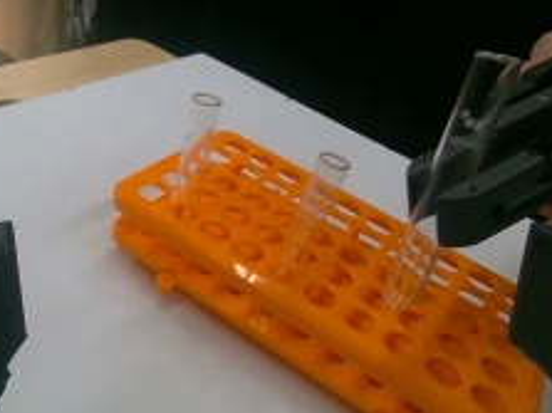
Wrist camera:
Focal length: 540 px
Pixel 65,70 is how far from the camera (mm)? Estimated at 554 mm.
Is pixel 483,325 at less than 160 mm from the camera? no
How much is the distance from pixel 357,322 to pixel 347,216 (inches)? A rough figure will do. Just about 3 in.
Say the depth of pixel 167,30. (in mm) 1468 mm from the camera.
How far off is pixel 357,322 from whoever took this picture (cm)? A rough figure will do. Somewhere near 28 cm.
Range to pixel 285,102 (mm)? That's 579 mm.
